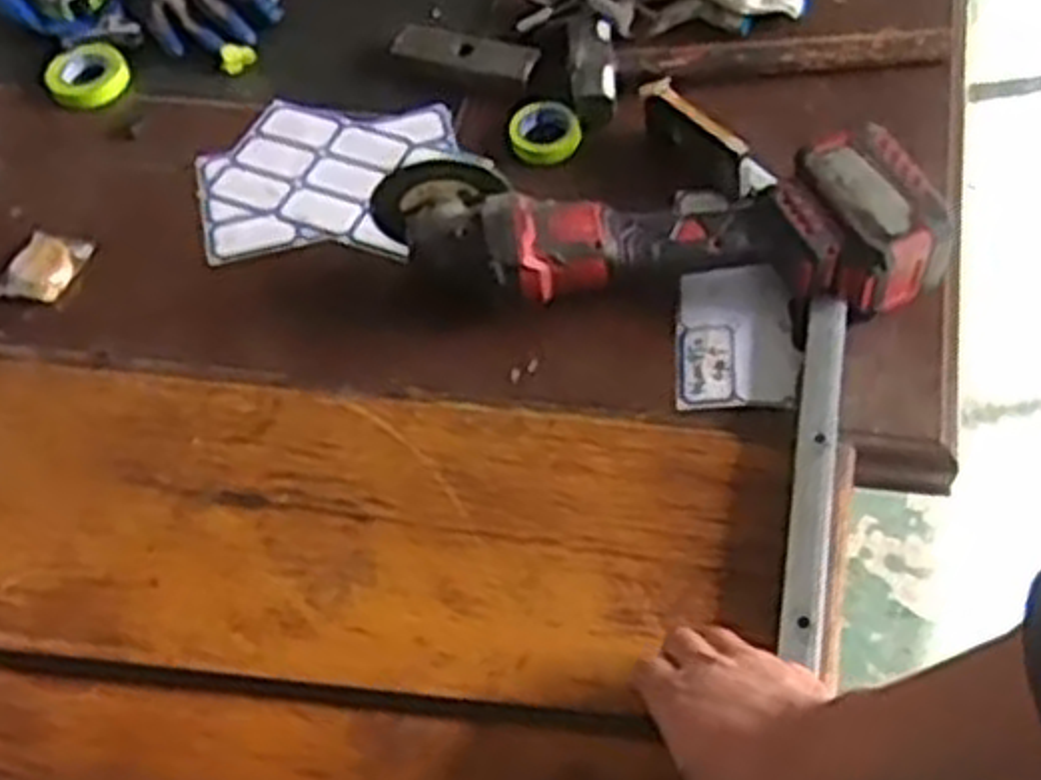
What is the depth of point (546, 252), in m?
0.896
